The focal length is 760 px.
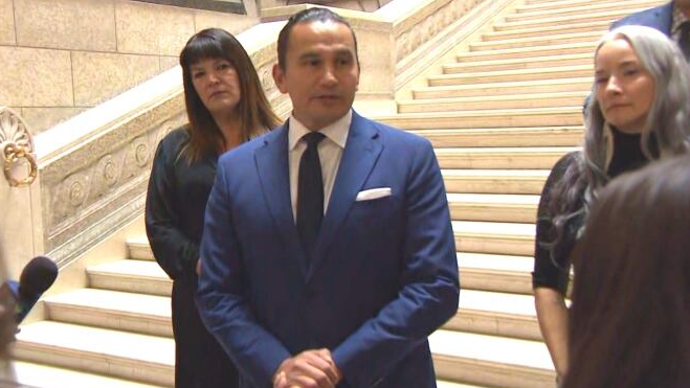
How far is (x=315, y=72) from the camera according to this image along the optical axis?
213 centimetres

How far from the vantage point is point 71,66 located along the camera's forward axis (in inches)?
284

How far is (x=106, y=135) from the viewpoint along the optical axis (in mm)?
5853

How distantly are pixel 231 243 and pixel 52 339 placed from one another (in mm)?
3238

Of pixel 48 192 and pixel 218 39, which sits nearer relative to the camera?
pixel 218 39

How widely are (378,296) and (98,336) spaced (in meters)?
3.40

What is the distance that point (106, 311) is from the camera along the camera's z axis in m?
5.10

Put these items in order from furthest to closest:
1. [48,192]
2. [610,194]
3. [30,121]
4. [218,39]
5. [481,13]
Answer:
[481,13] > [30,121] > [48,192] > [218,39] > [610,194]

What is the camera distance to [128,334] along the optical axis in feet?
16.4

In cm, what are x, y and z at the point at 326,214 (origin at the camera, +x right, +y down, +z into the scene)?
(-5, 6, 204)

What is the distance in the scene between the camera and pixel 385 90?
8.38 m

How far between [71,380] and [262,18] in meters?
4.94

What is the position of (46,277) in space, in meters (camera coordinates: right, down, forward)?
(-0.52, 0.15, 1.31)

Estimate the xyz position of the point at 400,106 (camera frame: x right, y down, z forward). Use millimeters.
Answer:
(597, -947, 8218)

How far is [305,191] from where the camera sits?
6.95 ft

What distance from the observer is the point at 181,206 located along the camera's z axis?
2937 mm

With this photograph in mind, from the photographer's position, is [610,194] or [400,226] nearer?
[610,194]

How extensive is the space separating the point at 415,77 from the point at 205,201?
619 centimetres

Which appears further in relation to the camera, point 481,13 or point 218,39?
point 481,13

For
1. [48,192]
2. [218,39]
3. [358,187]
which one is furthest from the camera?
[48,192]

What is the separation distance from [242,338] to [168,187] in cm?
106

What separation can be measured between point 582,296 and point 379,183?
3.77 ft

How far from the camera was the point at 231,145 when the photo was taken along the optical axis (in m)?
2.96
